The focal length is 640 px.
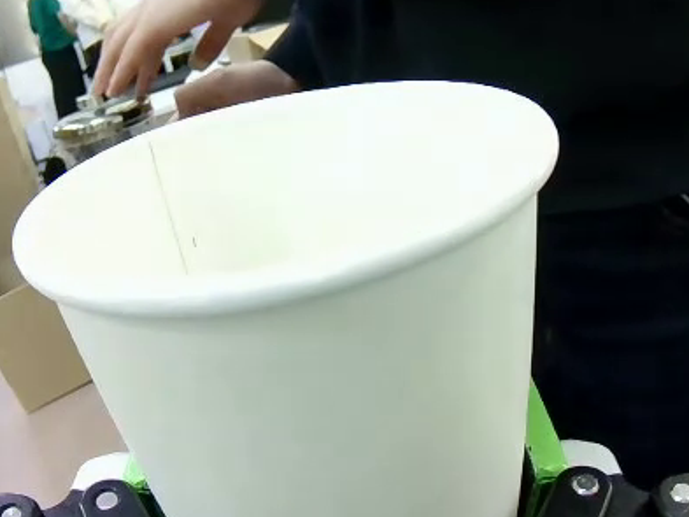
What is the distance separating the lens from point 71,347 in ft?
1.414

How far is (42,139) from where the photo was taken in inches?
180.72

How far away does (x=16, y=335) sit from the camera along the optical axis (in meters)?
0.405

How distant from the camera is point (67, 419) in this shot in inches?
16.10

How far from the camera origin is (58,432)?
396mm

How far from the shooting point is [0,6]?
5095mm

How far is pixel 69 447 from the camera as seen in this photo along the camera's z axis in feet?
1.248

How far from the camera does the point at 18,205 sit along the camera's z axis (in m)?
0.472

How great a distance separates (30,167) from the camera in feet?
1.550
